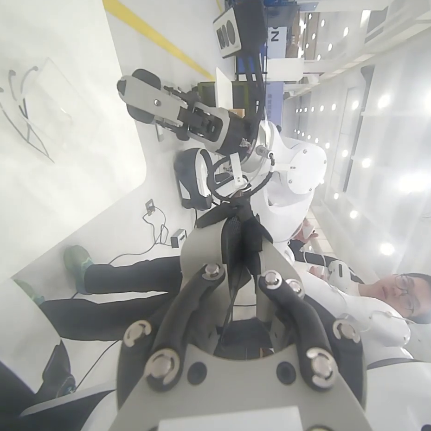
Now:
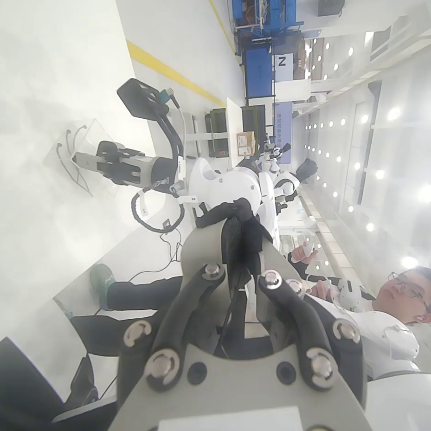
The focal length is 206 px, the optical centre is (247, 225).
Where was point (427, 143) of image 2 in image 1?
[413, 133]
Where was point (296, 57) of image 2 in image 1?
[289, 33]
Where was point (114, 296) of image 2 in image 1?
[93, 279]
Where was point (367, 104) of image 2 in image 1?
[358, 89]
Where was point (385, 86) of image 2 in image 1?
[377, 71]
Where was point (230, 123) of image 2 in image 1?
[220, 98]
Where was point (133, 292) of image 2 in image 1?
[114, 276]
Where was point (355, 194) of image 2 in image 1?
[341, 182]
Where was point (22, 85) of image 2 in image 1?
out of view
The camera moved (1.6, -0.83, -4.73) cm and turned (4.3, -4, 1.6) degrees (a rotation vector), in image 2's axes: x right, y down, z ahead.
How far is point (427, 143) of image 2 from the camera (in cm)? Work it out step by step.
In image 1: (413, 133)
Lens distortion: small
Corrected for the turn = (413, 133) rotated by (-4.3, 4, -1.6) degrees = (430, 141)
Shift in x = 430 - 427 = 3 px, too small to triangulate
Depth by eye ≈ 398.2 cm
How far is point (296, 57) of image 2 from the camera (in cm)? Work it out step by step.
In image 1: (289, 33)
Lens distortion: small
Corrected for the turn = (289, 33) rotated by (-4.3, 4, -1.6) degrees = (296, 56)
Shift in y = 56 - 57 = -1 px, too small to triangulate
Depth by eye ≈ 544.5 cm
